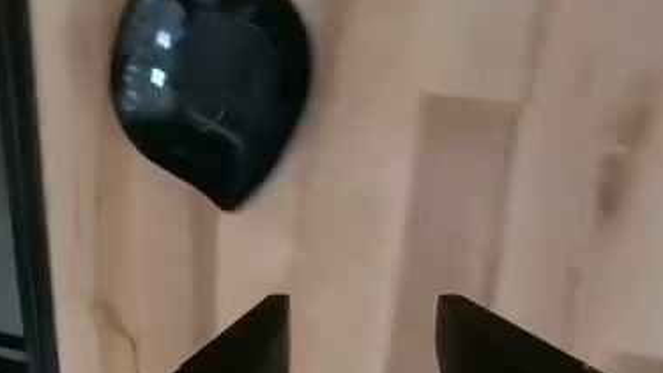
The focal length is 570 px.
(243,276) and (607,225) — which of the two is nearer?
(607,225)

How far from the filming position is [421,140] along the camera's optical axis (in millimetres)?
241

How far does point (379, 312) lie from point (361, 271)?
0.84 inches

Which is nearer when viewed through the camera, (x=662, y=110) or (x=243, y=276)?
(x=662, y=110)

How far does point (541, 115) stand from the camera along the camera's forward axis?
229 millimetres

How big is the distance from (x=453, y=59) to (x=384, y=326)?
12.3 cm

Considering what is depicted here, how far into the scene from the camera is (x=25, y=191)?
0.286 m

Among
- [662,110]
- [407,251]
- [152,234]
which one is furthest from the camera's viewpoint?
[152,234]

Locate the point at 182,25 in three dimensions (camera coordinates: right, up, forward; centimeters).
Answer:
(-5.7, 6.2, 22.2)

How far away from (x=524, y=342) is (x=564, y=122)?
6.53 inches

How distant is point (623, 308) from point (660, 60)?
3.97 inches

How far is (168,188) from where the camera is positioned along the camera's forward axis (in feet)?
0.888

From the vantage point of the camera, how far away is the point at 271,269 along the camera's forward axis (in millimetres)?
270

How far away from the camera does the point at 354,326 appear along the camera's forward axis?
26.9cm

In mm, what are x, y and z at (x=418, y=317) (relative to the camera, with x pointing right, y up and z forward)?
(39, -60, 261)

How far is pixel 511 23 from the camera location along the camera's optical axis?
8.81 inches

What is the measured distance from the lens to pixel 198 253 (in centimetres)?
27.6

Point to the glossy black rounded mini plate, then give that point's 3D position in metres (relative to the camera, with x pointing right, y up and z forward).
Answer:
[209, 64], at (-0.047, 0.047, 0.224)
